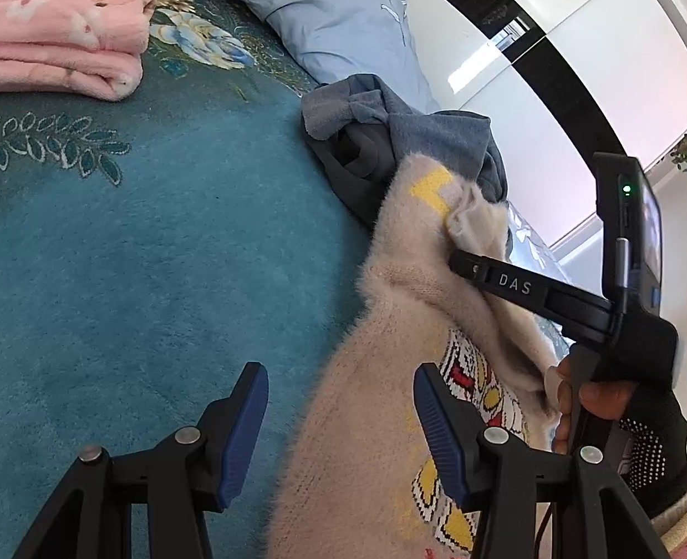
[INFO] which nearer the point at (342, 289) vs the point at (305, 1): point at (342, 289)
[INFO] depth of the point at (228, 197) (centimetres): 22.7
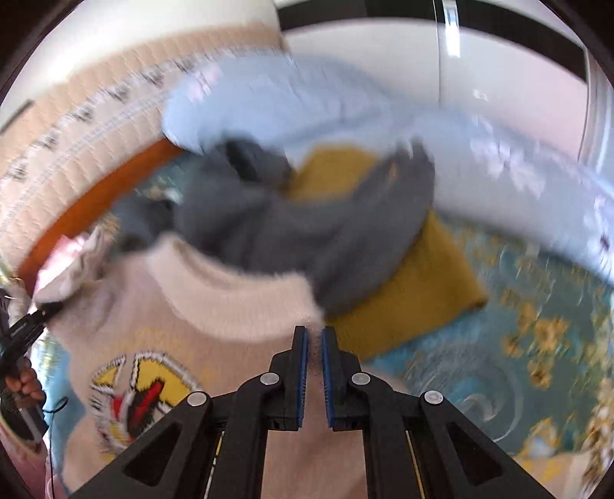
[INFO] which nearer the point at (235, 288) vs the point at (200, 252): point at (235, 288)
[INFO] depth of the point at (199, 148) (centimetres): 64.7
